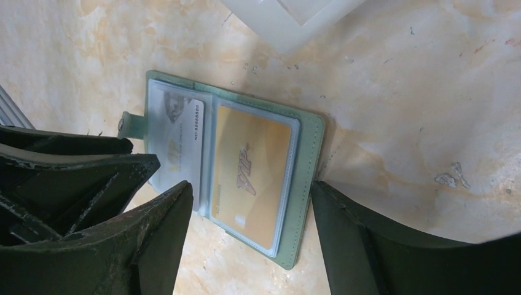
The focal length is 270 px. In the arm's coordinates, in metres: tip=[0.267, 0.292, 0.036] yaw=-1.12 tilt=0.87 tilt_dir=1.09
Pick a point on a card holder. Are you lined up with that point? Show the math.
Card holder: pixel (250, 172)
Going straight down, the gripper lands at: (273, 176)
Gap right in the image ≈ -0.018 m
Gap up in the image ≈ 0.000 m
Image right, in the arm's axes = (cos(yaw), sin(yaw)) = (cos(-1.12), sin(-1.12)) = (0.436, -0.900)
Image up, in the arm's axes = (-sin(yaw), cos(yaw)) = (0.900, 0.436)
Move = gap right × image right + gap up × image up = -0.018 × (0.436, -0.900) + 0.000 × (0.900, 0.436) = (-0.008, 0.016) m
Goal = tip + move = (0.267, 0.292) + (-0.008, 0.016) = (0.259, 0.308) m
Distance to move = √((-0.008)² + 0.016²) = 0.018 m
Lined up (within 0.02 m)? 0.018 < 0.02, so yes
